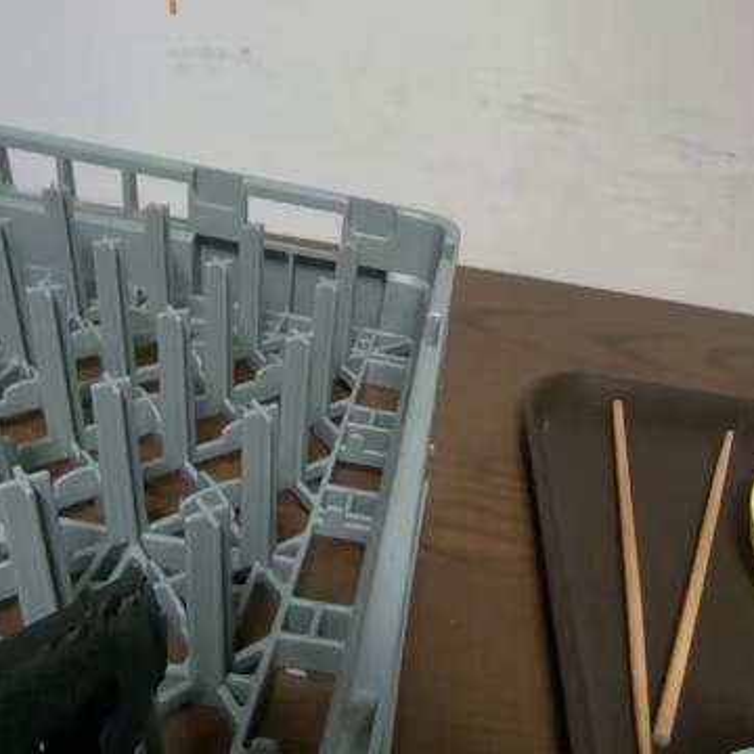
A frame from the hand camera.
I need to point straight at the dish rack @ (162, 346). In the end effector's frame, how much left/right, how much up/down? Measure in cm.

Move the gripper 13.2 cm left and 4.3 cm down.

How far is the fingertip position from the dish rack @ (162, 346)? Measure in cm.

Close to 23.8 cm.

